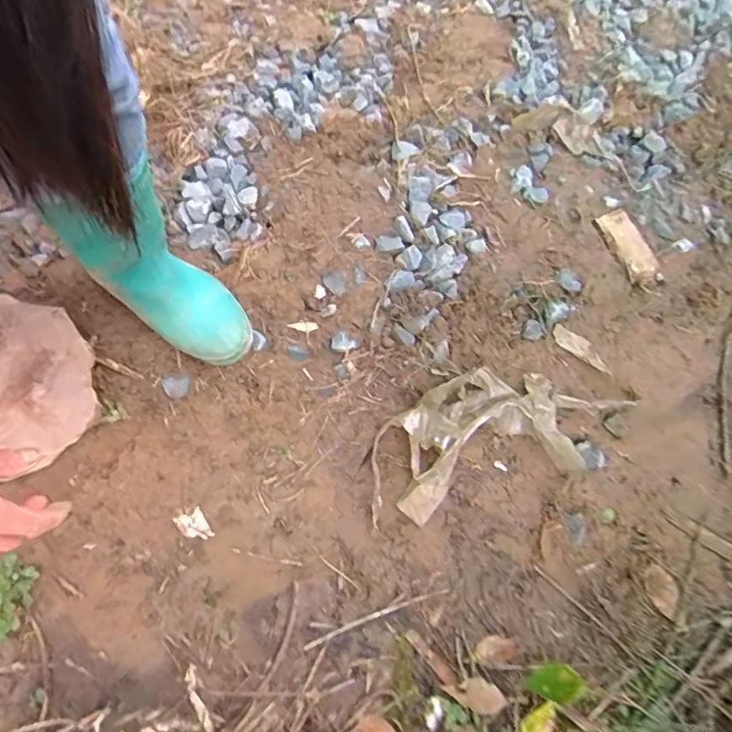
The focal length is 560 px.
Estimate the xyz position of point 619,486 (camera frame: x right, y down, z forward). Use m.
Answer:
(0.334, 0.159, 0.737)

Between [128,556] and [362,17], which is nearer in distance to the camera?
[128,556]

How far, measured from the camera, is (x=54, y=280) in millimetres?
705

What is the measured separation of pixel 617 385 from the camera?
793mm

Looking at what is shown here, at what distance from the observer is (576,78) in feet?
3.244

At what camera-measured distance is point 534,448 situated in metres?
0.736

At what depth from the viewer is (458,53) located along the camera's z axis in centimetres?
101.3

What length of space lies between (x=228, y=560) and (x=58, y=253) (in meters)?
0.445

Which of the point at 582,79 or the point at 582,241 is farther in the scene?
the point at 582,79

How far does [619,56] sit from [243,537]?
3.485 feet

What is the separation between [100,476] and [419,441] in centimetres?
37.4

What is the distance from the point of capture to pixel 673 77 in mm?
1030

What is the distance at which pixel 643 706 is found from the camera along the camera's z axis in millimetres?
614

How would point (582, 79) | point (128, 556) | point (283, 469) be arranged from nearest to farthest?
point (128, 556) → point (283, 469) → point (582, 79)

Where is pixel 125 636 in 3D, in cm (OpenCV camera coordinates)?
(-24.8, 27.9, 57.6)

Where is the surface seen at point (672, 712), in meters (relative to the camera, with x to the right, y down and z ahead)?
(0.339, 0.383, 0.617)

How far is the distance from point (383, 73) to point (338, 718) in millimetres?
938

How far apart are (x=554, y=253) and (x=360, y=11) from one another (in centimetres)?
58.9

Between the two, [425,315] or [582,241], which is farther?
[582,241]

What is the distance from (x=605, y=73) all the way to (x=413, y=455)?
819 mm

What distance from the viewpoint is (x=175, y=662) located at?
568 millimetres

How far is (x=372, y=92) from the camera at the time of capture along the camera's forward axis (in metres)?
0.923

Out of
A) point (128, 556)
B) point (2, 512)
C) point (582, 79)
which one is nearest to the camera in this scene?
point (2, 512)
